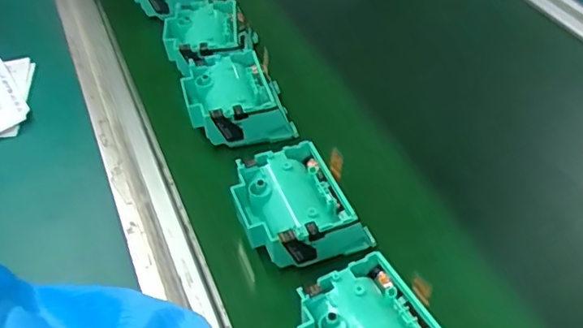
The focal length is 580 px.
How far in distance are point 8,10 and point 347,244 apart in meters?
0.558

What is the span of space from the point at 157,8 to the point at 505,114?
384 mm

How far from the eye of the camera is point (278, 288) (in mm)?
380

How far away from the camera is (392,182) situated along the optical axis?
49.6 centimetres

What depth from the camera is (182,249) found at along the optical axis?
0.391 m

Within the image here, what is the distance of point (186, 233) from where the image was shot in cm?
40.4

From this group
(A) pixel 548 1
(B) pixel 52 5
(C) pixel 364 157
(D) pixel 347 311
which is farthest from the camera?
(B) pixel 52 5

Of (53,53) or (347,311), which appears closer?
(347,311)

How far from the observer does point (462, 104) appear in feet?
2.051

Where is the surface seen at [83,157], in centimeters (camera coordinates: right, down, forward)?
(-16.7, -0.5, 46.8)

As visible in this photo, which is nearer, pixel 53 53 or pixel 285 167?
pixel 285 167

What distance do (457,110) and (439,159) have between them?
58 millimetres

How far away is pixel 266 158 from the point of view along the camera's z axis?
1.285ft

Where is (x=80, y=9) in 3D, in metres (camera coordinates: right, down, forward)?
(-0.237, -0.174, 0.655)

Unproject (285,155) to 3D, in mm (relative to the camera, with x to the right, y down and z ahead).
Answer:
(-4, -6, 398)

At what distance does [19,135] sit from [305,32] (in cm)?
65.5

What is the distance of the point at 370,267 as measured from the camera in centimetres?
33.7

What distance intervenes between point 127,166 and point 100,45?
0.689 ft

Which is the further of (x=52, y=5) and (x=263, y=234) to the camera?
(x=52, y=5)

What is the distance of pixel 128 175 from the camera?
44.2 centimetres

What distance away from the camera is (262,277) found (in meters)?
0.387

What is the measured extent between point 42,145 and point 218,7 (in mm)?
199

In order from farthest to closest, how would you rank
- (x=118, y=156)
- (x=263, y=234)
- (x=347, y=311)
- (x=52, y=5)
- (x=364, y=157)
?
1. (x=52, y=5)
2. (x=364, y=157)
3. (x=118, y=156)
4. (x=263, y=234)
5. (x=347, y=311)
